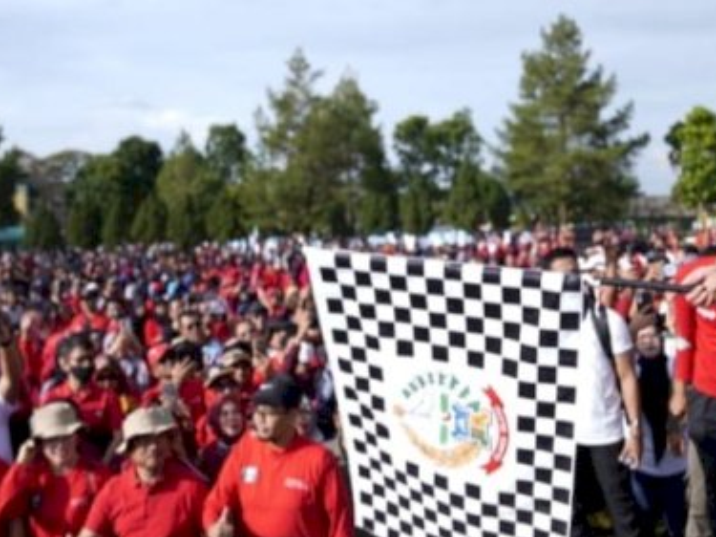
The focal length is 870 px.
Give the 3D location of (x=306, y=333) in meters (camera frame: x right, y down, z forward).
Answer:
(-0.49, 0.62, 8.49)

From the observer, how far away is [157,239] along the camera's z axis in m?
55.0

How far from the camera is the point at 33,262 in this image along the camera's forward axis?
1552 inches

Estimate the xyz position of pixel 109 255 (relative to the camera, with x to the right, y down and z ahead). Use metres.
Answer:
(-13.00, -0.72, 47.38)

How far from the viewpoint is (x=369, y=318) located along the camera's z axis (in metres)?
3.74

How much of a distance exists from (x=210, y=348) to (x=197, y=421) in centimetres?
294

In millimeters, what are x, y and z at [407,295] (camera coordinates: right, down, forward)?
(207, 110, 3605)

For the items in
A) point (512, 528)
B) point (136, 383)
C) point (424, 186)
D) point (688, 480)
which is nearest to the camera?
point (512, 528)

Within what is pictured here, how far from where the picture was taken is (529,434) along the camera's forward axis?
3398mm

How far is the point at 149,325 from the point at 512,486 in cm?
942

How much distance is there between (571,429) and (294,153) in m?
44.5

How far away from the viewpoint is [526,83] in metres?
48.8

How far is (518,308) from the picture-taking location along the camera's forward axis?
10.8 ft

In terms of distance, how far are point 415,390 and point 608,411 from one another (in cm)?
183

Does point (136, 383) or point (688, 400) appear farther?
point (136, 383)

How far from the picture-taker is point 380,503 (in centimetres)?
398

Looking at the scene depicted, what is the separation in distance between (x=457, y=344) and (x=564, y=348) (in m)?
0.46

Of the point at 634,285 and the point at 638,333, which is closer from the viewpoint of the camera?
the point at 634,285

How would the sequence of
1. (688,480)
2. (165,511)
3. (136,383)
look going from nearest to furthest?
(165,511)
(688,480)
(136,383)

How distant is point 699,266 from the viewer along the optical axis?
4.97 m

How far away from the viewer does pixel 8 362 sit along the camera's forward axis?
6431 millimetres

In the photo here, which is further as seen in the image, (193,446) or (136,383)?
(136,383)

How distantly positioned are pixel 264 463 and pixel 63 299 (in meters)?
14.3
